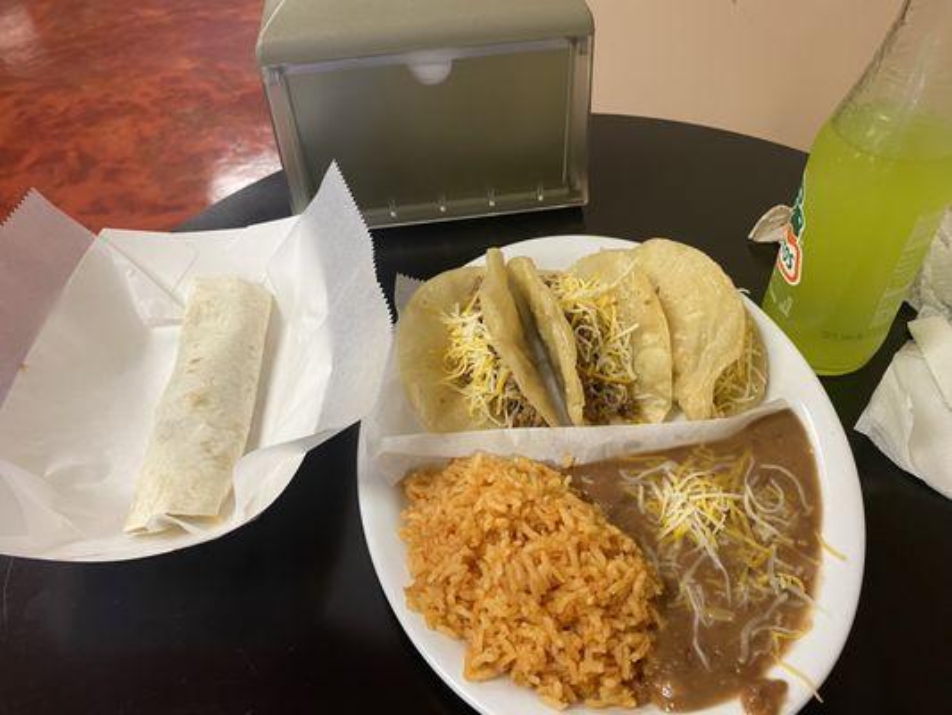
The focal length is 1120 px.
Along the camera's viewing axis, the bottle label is fifty-three centimetres out.
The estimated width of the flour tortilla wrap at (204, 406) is four centimetres.
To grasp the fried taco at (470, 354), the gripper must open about eight centimetres.
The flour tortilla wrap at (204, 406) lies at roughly fifty-three centimetres from the camera.
